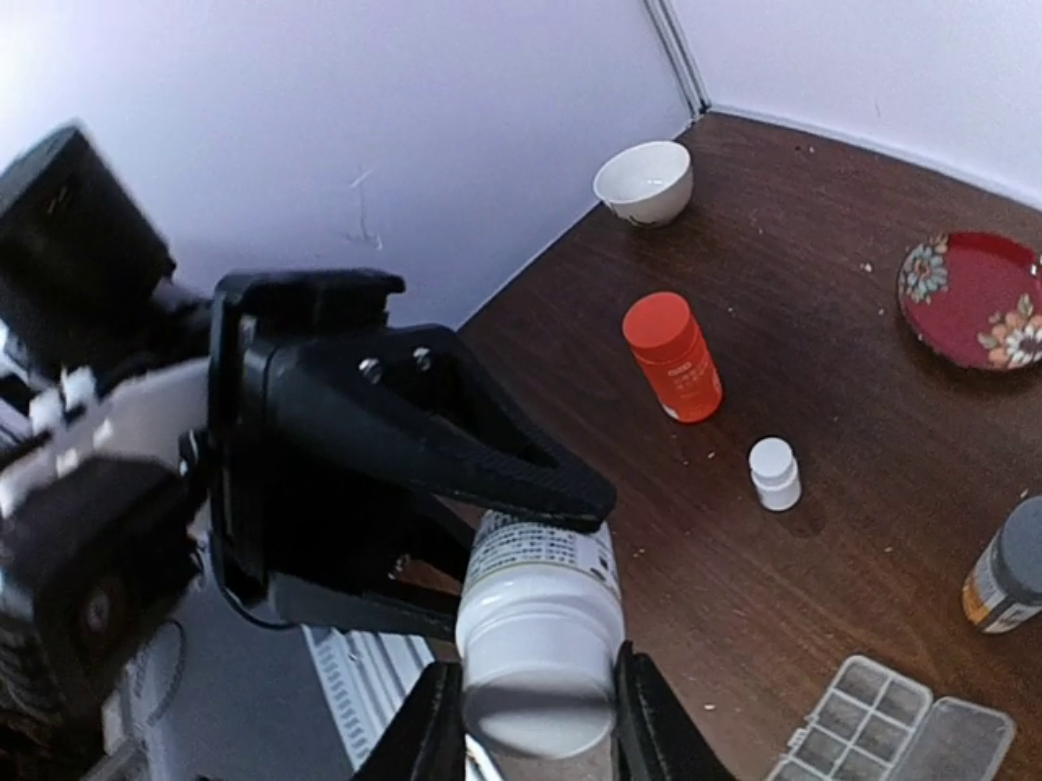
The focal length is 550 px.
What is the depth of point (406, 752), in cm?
6.3
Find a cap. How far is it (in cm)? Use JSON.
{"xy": [772, 462], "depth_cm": 33.5}
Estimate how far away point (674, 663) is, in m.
0.34
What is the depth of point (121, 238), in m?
0.13
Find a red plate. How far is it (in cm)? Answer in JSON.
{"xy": [967, 285], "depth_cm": 36.7}
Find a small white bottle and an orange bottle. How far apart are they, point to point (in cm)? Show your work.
Small white bottle: at (541, 630), depth ≈ 8.7 cm
Orange bottle: at (660, 329), depth ≈ 38.2 cm
Difference across the image ≈ 12.1 cm
Depth difference = 38.2 - 8.7 = 29.5 cm
Distance = √(difference across the image² + depth difference²) = √(12.1² + 29.5²) = 31.9 cm
